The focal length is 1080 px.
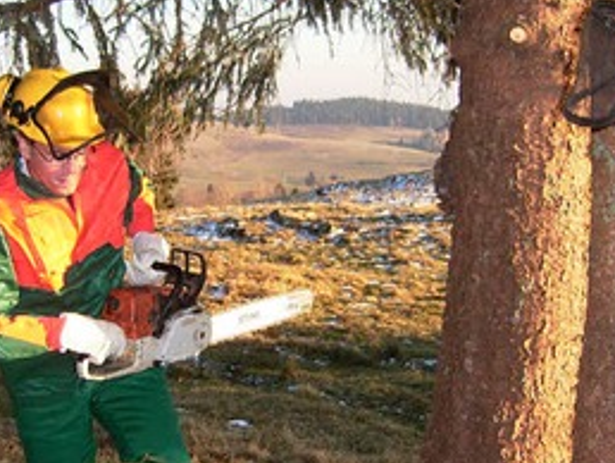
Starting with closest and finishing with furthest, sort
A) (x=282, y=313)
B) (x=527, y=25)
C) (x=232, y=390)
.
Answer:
(x=527, y=25) < (x=282, y=313) < (x=232, y=390)

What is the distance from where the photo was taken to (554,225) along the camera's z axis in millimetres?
3845

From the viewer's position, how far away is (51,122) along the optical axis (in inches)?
158

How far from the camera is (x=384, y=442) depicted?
11592 millimetres

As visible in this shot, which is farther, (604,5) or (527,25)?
(527,25)

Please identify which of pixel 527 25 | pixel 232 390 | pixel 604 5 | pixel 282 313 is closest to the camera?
pixel 604 5

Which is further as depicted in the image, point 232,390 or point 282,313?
point 232,390

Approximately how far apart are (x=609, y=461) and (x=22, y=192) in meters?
2.42

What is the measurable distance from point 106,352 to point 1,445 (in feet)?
18.2

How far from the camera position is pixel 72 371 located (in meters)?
4.27

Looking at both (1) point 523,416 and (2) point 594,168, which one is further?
(1) point 523,416

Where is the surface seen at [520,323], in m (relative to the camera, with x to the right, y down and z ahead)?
(0.76, 0.33, 3.86)

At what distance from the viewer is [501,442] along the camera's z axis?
12.8 feet

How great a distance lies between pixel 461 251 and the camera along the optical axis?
4.05 metres

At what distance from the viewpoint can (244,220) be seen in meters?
31.9

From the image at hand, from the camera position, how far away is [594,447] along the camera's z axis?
314cm

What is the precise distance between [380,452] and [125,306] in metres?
7.08

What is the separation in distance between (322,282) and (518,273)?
20.3 metres

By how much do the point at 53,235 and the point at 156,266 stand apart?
50 centimetres

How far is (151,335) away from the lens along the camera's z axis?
4349mm

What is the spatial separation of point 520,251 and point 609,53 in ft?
3.53

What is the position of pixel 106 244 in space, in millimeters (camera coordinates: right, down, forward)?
(-845, 57, 4480)

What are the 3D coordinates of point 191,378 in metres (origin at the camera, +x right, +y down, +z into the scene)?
(-1.65, 2.09, 15.20)
